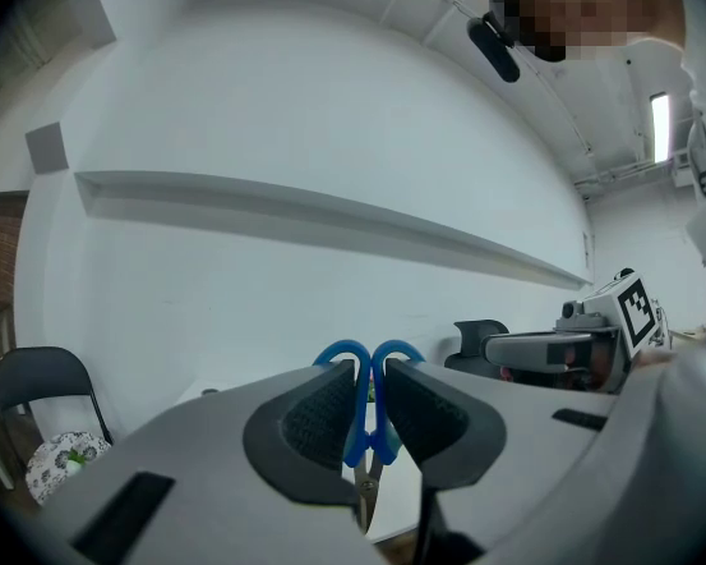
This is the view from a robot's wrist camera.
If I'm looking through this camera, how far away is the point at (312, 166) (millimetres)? 570 millimetres
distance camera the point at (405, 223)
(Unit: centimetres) 77.0 centimetres
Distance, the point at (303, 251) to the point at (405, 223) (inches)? 17.1 inches
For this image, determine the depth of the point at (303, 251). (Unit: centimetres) 71.8 centimetres
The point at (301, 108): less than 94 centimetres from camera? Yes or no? Yes
